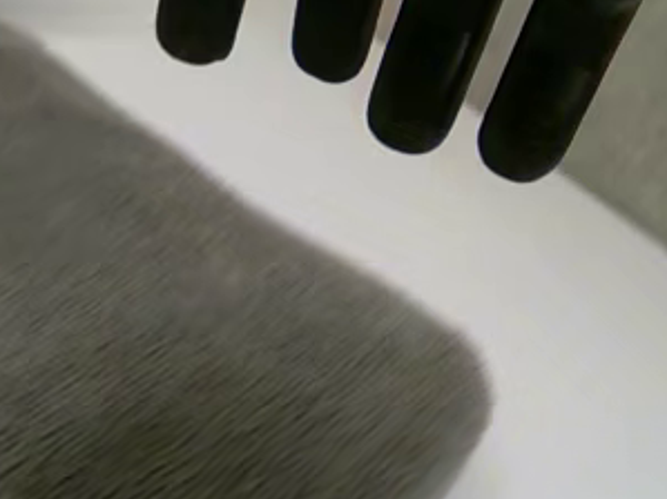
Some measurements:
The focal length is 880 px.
Relative to the camera, pixel column 656, row 32 sits at a depth of 653 millimeters.
From the viewpoint of this photo, pixel column 641, row 108 is 668 millimeters away.
Along the camera's viewing axis, pixel column 552, row 475 is 371 millimeters out.
Looking through the camera, pixel column 590, row 395 is about 440 millimeters away.
Out of pixel column 433, row 277 and pixel column 643, row 67, closest to the camera is pixel column 433, row 277.
Along the camera's viewing axis, pixel column 239, row 179 is 439 millimeters out.
From pixel column 433, row 277 to pixel column 239, row 179 it is 110 millimeters.
